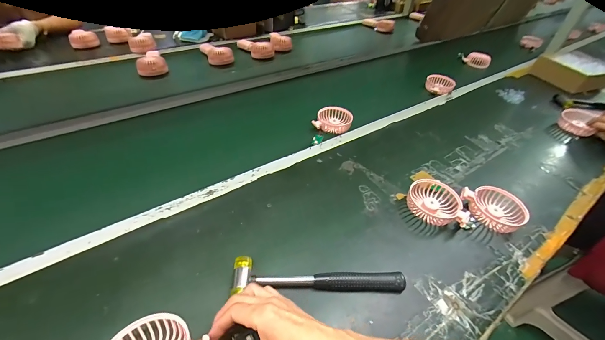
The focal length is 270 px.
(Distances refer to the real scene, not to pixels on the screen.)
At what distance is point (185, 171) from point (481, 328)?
0.820 metres

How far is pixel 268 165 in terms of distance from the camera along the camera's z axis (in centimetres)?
57.0

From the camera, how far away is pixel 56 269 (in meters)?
0.375

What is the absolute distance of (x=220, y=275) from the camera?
0.387m

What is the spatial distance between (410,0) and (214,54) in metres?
1.297

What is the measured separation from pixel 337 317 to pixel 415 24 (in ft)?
5.707

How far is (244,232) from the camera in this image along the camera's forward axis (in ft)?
1.438

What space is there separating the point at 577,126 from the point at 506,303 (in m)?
0.679

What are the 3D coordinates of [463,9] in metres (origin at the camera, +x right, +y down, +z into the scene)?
(0.731, -0.729, 1.246)

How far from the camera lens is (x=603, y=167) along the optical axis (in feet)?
2.259

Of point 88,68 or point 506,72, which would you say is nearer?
point 88,68

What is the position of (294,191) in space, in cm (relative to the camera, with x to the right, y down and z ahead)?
(-1.4, 4.0, 51.2)

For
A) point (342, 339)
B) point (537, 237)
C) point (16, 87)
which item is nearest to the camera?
point (342, 339)

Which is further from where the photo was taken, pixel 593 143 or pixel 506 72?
pixel 506 72

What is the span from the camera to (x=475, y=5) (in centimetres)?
126.4

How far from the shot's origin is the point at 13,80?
83.7cm

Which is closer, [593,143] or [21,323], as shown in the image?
[21,323]

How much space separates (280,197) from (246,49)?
782 millimetres

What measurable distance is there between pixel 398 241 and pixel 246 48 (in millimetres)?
924

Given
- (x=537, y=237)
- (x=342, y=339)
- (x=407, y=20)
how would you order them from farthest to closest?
(x=407, y=20) > (x=537, y=237) > (x=342, y=339)

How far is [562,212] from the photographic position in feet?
1.742

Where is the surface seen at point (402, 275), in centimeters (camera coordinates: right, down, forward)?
(14.3, 15.0, 39.3)

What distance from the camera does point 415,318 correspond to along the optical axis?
37.0cm
